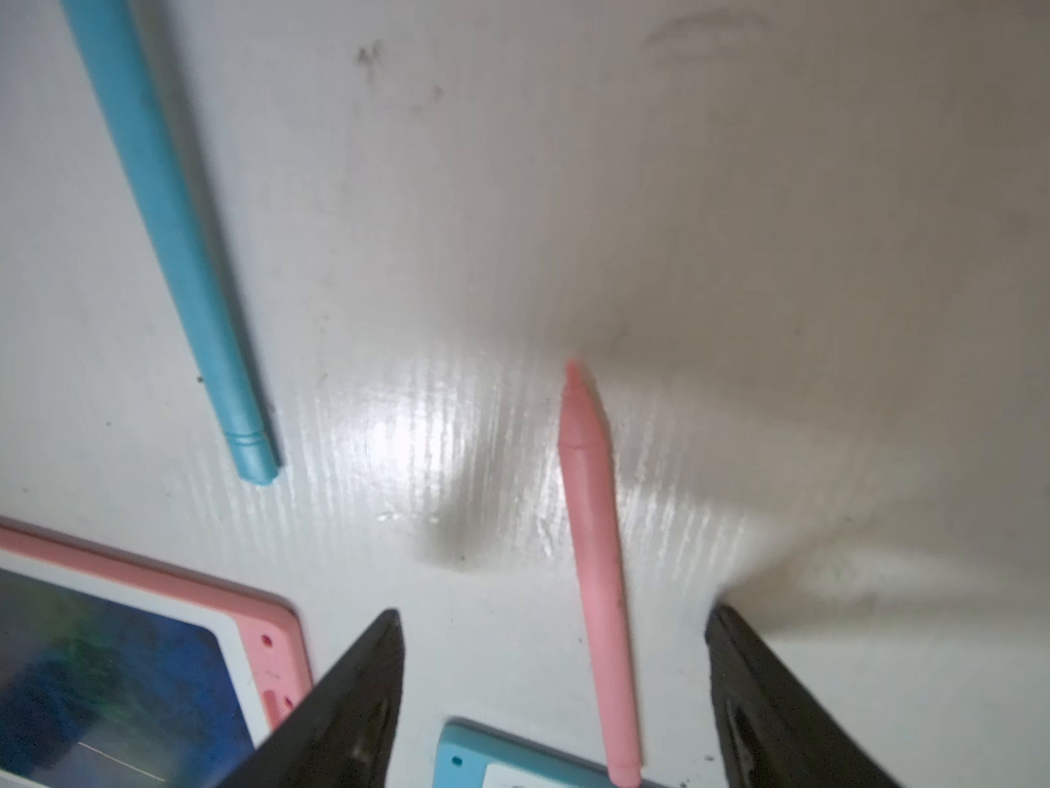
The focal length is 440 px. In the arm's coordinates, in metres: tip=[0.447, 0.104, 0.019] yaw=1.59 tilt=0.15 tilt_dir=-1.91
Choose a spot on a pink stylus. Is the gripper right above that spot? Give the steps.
Pink stylus: pixel (581, 436)
Where the gripper would land: (553, 609)
Error right in the picture ≈ 0.005 m
Error up in the picture ≈ 0.045 m
Picture right, in the arm's axes = (cos(yaw), sin(yaw)) = (cos(1.59), sin(1.59)) = (-0.019, 1.000)
Picture up, in the arm's axes = (-sin(yaw), cos(yaw)) = (-1.000, -0.019)
Move = error right × picture right + error up × picture up = 0.005 × (-0.019, 1.000) + 0.045 × (-1.000, -0.019) = (-0.045, 0.004) m
New position = tip + move = (0.447, 0.104) + (-0.045, 0.004) = (0.402, 0.108) m
Length of the move = √((-0.045)² + 0.004²) = 0.045 m
Lined up (within 0.02 m)? 0.045 ≥ 0.02, so no
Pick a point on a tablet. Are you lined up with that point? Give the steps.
Tablet: pixel (100, 671)
Where the gripper would land: (553, 609)
Error right in the picture ≈ -0.156 m
Error up in the picture ≈ -0.059 m
Picture right, in the arm's axes = (cos(yaw), sin(yaw)) = (cos(1.59), sin(1.59)) = (-0.019, 1.000)
Picture up, in the arm's axes = (-sin(yaw), cos(yaw)) = (-1.000, -0.019)
Move = error right × picture right + error up × picture up = -0.156 × (-0.019, 1.000) + (-0.059) × (-1.000, -0.019) = (0.062, -0.155) m
New position = tip + move = (0.447, 0.104) + (0.062, -0.155) = (0.509, -0.051) m
Length of the move = √(0.062² + (-0.155)²) = 0.167 m
Lined up (within 0.02 m)? 0.167 ≥ 0.02, so no
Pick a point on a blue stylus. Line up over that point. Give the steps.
Blue stylus: pixel (113, 69)
Where the gripper would land: (553, 609)
Error right in the picture ≈ -0.064 m
Error up in the picture ≈ 0.098 m
Picture right, in the arm's axes = (cos(yaw), sin(yaw)) = (cos(1.59), sin(1.59)) = (-0.019, 1.000)
Picture up, in the arm's axes = (-sin(yaw), cos(yaw)) = (-1.000, -0.019)
Move = error right × picture right + error up × picture up = -0.064 × (-0.019, 1.000) + 0.098 × (-1.000, -0.019) = (-0.097, -0.066) m
New position = tip + move = (0.447, 0.104) + (-0.097, -0.066) = (0.350, 0.038) m
Length of the move = √((-0.097)² + (-0.066)²) = 0.117 m
Lined up before moving (within 0.02 m)? 0.117 ≥ 0.02, so no
